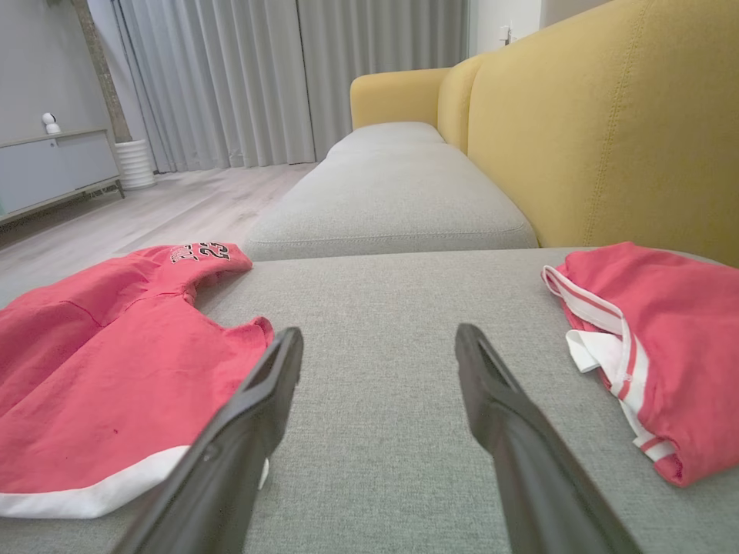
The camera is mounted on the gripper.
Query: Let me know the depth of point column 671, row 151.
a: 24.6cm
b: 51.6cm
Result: b
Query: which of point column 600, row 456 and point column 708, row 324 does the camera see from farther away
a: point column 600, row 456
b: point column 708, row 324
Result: b
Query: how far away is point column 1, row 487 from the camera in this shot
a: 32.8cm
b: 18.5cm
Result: b
